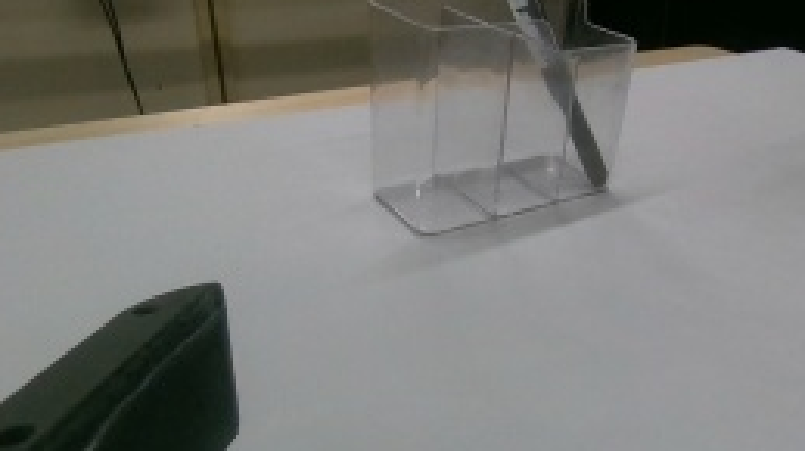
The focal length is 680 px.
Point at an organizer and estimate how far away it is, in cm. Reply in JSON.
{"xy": [498, 97], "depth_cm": 31.1}
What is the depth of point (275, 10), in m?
1.474
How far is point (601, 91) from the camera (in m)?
0.347
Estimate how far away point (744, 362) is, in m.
0.266
